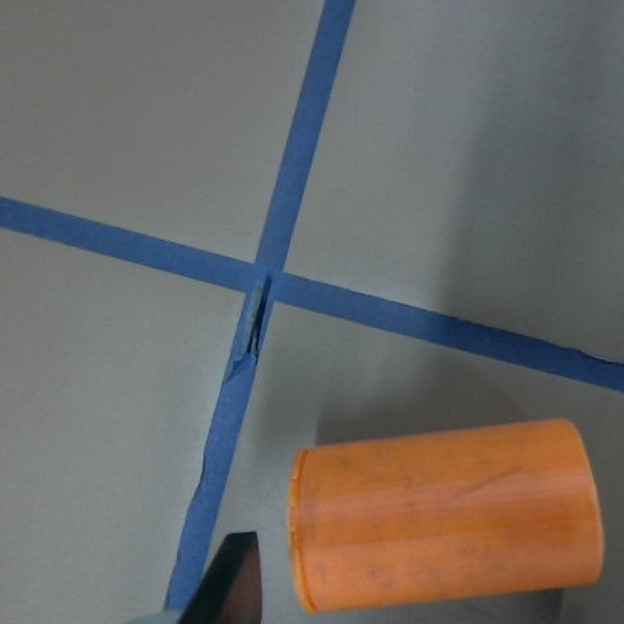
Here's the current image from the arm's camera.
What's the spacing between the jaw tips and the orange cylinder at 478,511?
Close to 0.5 in.
